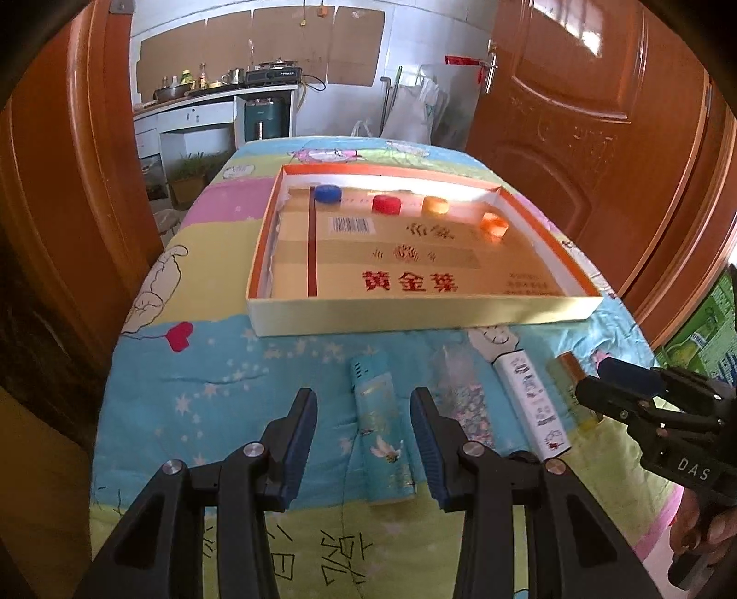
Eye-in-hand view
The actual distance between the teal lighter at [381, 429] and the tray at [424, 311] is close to 0.077 m.
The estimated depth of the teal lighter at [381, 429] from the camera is 0.135 m.
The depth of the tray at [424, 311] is 0.173 m.
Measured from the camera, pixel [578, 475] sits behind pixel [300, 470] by 0.043 m.
